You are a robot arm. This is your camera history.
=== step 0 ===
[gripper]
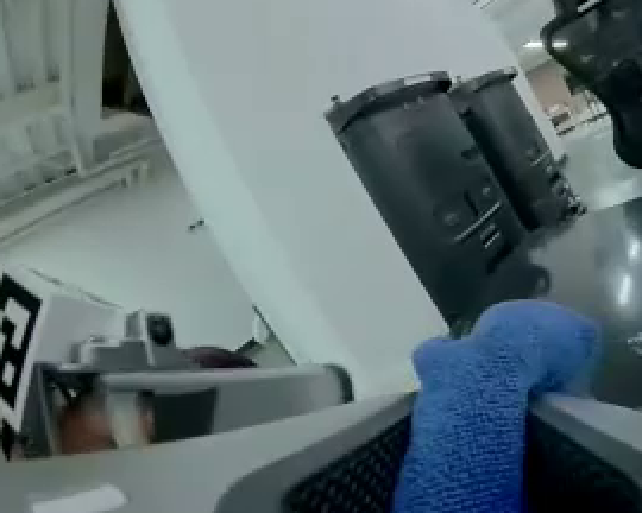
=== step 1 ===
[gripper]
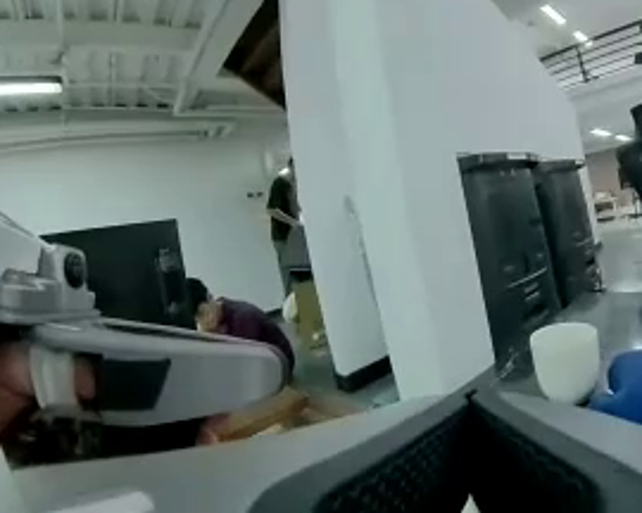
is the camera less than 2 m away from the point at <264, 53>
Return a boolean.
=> false
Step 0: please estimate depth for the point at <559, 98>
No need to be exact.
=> 4.75 m
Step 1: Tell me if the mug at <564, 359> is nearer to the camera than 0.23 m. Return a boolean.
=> false
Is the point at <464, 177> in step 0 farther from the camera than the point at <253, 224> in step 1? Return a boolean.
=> false
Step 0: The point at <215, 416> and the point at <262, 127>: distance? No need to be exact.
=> 0.64 m
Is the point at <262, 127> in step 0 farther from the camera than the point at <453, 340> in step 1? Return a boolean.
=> false
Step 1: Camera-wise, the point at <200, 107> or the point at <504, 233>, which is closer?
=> the point at <504, 233>
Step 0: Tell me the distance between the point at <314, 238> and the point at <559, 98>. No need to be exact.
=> 6.20 m
